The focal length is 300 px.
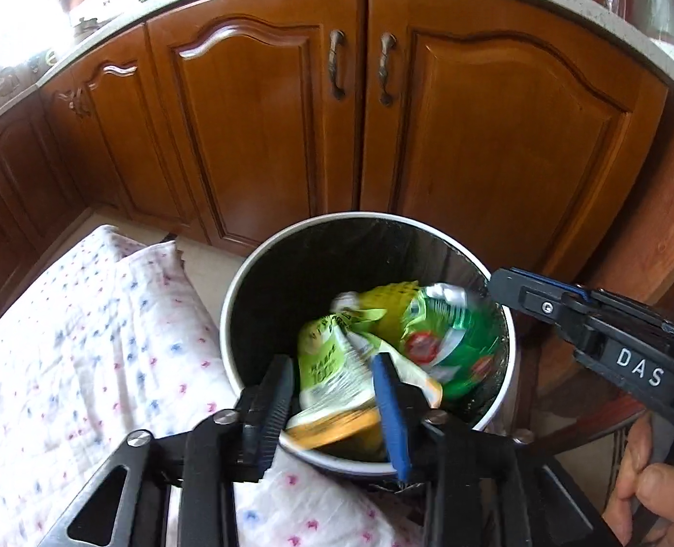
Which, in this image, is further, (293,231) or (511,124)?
(511,124)

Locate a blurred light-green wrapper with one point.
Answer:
(328, 370)

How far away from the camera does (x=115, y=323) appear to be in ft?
0.657

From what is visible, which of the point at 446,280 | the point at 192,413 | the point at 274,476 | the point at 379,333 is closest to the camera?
the point at 274,476

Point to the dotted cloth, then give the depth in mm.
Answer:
[101, 336], 192 mm

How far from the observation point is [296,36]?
330 millimetres

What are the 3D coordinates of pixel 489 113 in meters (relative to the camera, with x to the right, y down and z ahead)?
(0.207, -0.219, 0.325)

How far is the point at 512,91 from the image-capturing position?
0.941 feet

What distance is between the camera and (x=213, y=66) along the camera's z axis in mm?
401

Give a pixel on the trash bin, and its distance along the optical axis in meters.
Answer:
[241,317], 0.191 meters

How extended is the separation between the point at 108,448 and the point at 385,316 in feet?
0.751

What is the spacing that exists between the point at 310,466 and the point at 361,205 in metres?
0.460

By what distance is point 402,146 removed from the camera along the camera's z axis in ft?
1.384

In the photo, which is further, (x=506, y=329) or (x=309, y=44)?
(x=309, y=44)

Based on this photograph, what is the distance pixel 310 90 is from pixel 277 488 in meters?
0.480

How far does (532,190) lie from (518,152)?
0.216ft

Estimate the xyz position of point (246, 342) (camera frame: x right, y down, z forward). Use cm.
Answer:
(-5.9, 4.5, 18.7)

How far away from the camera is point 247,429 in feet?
0.238

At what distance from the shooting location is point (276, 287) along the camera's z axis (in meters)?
0.236

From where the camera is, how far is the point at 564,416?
458mm
